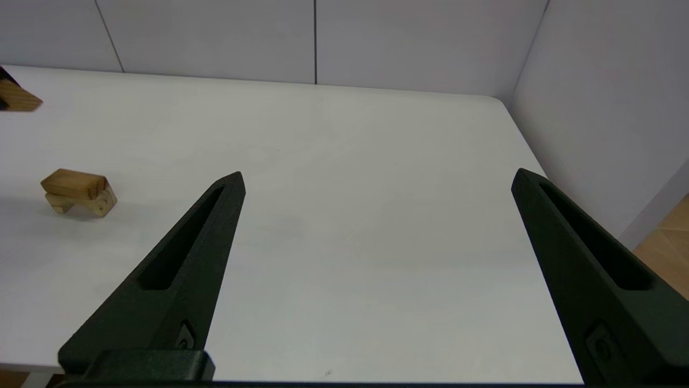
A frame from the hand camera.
Input: What's the camera's distance to the spot at (543,121)?
[A] 24 in
[B] 6 in
[C] 12 in
Output: [A]
Input: I'd like the distance from the camera to the spot at (552,254).
[A] 8 in
[B] 4 in
Output: [B]
Input: How far into the scene is the spot at (490,272), counting from the camera?
[A] 8 in
[B] 15 in
Output: [B]
Input: depth check: the spot at (107,226) beyond the spot at (70,18)?
[A] Yes
[B] No
Output: [B]
Input: Let me know how far beyond the spot at (273,175) the spot at (414,43) sits along the viewing direction.
[A] 14 in
[B] 3 in
[C] 7 in
[D] 31 in
Output: [C]
